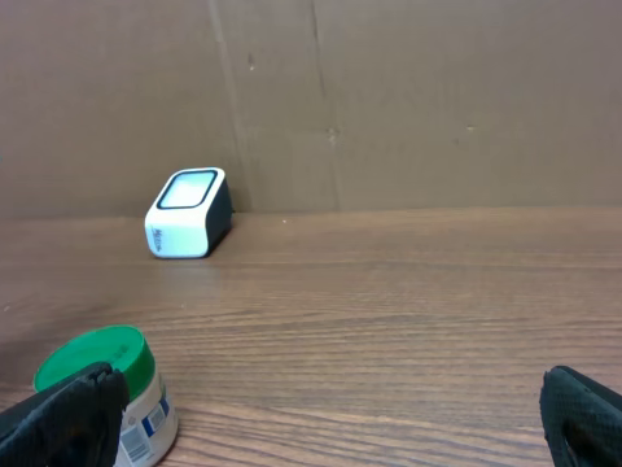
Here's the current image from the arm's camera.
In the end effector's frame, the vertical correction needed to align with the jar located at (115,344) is 4 inches down.
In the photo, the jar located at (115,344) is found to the left of the gripper.
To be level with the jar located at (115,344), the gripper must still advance 6 inches.
